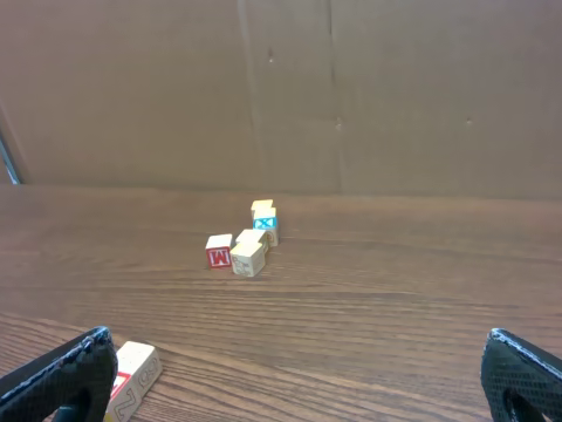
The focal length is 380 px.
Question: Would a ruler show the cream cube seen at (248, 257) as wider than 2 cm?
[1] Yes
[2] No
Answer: [1]

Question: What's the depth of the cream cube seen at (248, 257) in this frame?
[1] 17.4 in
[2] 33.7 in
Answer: [1]

